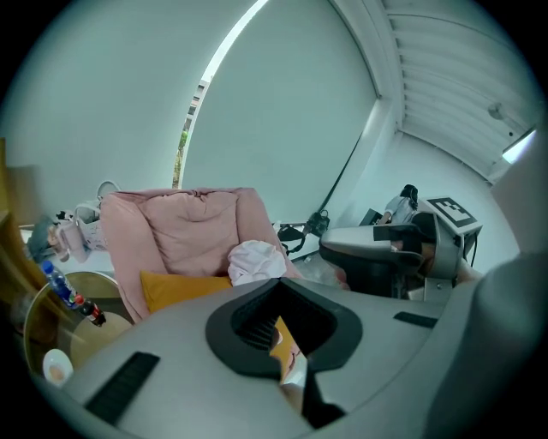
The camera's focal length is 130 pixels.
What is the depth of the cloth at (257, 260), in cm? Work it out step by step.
Physical span ≈ 21.8 cm
Opposite edges: (229, 266), (282, 255)
Span in the image = √((282 − 229)² + (266 − 255)²) = 54 px
Distance from the camera = focal length × physical span / span in the image = 130 × 21.8 / 54 = 52.5 cm
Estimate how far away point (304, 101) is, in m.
0.684
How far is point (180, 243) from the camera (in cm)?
35.3
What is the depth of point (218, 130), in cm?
53.6
